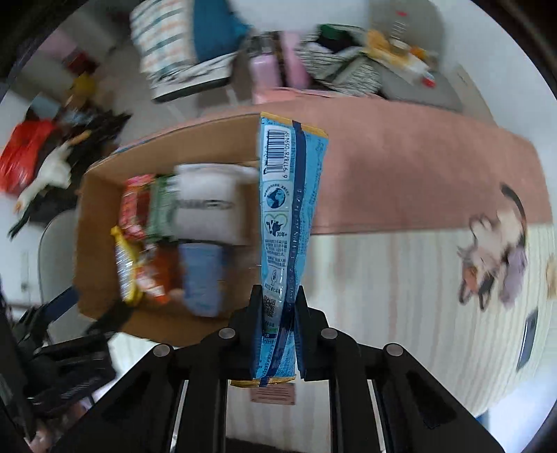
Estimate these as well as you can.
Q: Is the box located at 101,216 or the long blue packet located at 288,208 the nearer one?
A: long blue packet
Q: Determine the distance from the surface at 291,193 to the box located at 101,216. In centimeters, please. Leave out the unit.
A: 40.4
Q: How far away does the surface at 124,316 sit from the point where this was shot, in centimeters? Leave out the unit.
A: 13.4
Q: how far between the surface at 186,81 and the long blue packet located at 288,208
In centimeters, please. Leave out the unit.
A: 105.6
